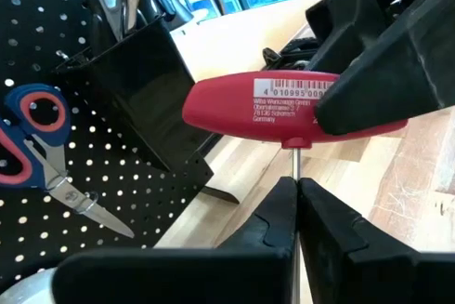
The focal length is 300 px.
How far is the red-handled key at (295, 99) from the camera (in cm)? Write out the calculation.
True size ≈ 2.6 cm
Endpoints: (295, 71), (295, 147)
Size in the image = 147 - 71 = 76 px
Distance = focal length · true size / size in the image = 300 · 2.6 / 76 = 10.3 cm
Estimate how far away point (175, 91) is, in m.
0.295
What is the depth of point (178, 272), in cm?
3.5
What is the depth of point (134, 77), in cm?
26.0
